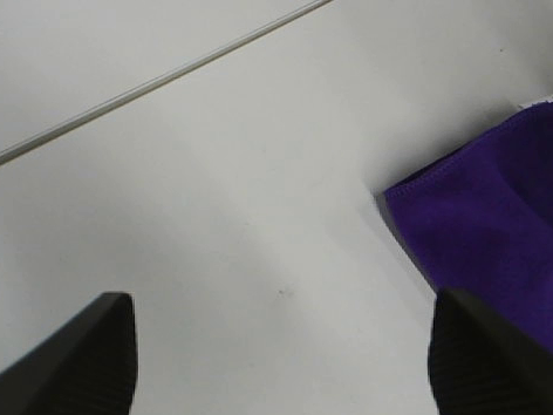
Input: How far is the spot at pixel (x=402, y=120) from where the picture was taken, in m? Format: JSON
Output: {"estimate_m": 0.352}
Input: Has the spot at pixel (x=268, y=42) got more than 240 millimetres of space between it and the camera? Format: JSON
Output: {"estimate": true}
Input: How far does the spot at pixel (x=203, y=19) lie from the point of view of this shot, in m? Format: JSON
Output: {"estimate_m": 0.337}
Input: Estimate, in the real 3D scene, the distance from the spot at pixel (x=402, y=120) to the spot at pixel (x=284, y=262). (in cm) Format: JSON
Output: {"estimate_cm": 12.1}
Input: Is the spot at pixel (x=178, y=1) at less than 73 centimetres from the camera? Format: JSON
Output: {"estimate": true}
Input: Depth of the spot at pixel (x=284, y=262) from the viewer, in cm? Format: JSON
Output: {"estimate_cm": 30.0}
